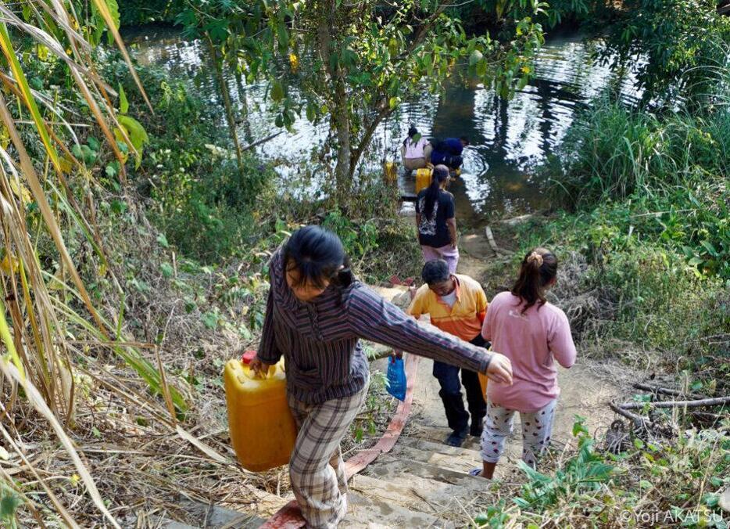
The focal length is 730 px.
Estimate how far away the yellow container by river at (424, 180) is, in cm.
853.1
